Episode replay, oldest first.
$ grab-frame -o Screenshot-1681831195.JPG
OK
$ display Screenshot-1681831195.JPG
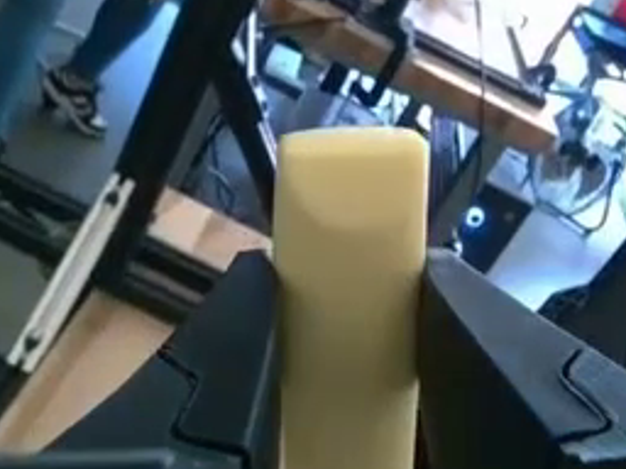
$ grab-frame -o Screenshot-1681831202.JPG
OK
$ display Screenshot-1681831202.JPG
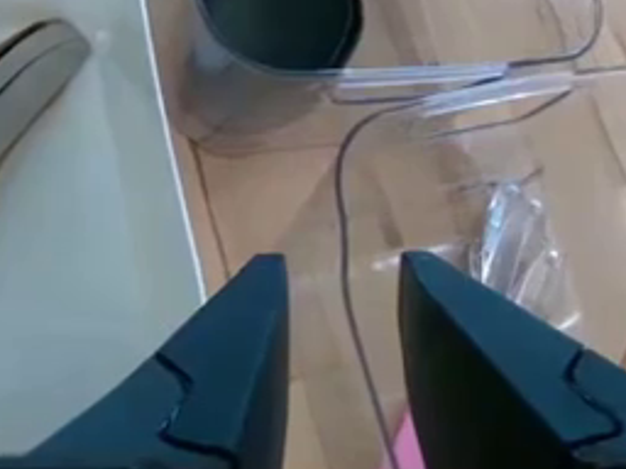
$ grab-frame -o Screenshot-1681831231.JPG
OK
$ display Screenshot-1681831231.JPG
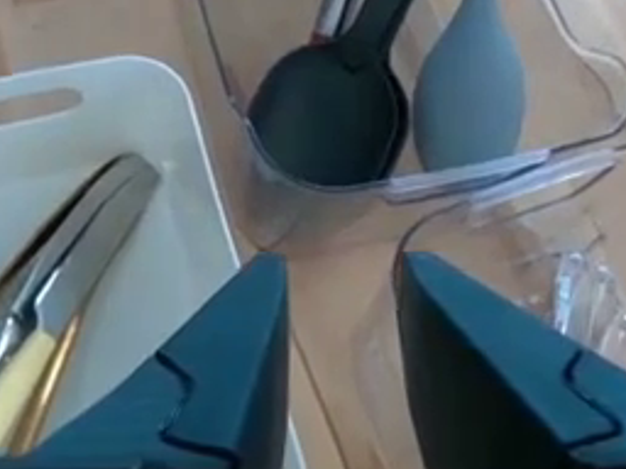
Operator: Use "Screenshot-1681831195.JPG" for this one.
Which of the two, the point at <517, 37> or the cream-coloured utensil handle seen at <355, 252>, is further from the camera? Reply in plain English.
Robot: Of the two, the point at <517, 37> and the cream-coloured utensil handle seen at <355, 252>, the farther is the point at <517, 37>.
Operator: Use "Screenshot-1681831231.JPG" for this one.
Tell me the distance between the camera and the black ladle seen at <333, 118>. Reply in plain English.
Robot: From the lens, the black ladle seen at <333, 118> is about 0.38 metres away.
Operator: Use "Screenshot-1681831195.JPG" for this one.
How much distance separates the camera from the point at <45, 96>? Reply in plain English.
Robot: The picture puts the point at <45, 96> at a depth of 2.39 metres.
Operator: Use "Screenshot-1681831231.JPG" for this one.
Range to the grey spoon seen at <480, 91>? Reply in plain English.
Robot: The grey spoon seen at <480, 91> lies at roughly 0.39 metres from the camera.
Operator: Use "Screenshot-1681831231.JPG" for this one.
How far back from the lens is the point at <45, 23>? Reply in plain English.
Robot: From the lens, the point at <45, 23> is about 0.41 metres away.
